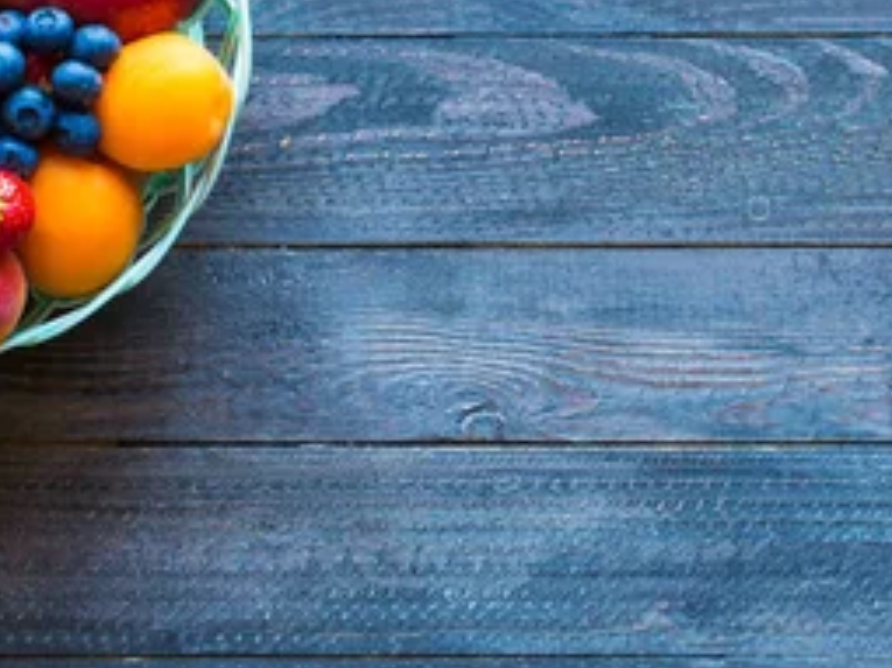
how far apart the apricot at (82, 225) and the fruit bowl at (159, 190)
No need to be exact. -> 6 cm
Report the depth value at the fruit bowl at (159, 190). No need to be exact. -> 99 cm
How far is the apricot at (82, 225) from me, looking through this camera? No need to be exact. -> 94 cm
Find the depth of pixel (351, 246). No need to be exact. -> 106 cm
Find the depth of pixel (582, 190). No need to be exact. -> 106 cm
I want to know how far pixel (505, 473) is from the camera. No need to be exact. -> 106 cm
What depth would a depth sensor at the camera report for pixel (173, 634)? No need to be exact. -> 105 cm
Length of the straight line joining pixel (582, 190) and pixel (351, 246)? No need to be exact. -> 9 cm
